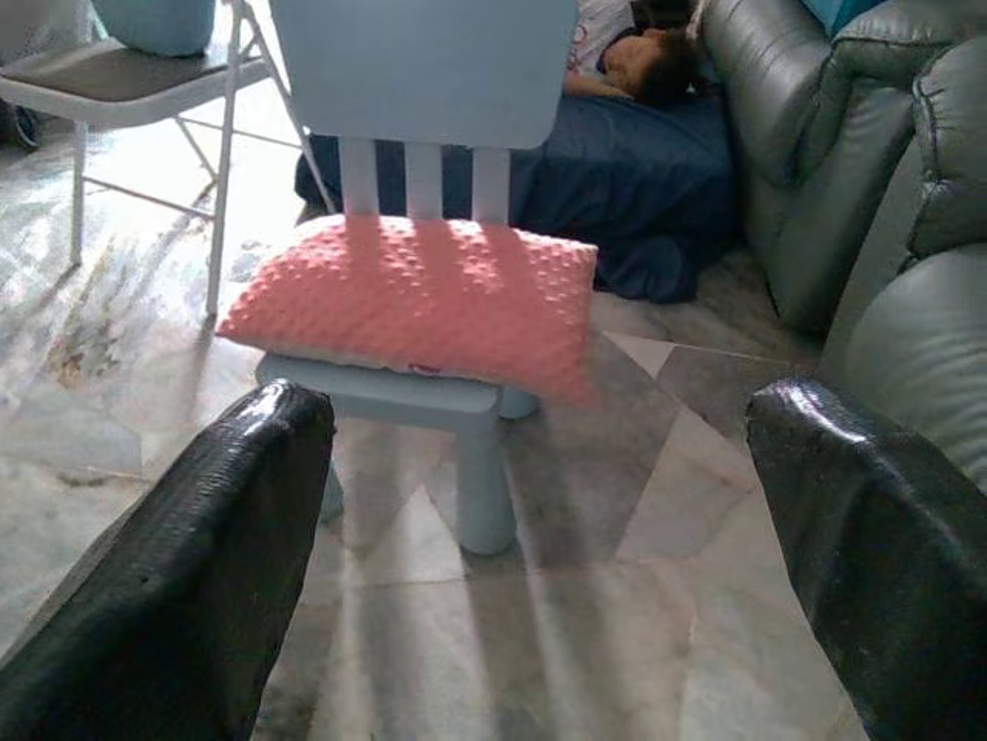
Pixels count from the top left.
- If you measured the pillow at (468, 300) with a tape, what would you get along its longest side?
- 38.1 cm
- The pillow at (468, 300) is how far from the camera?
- 68.3 cm
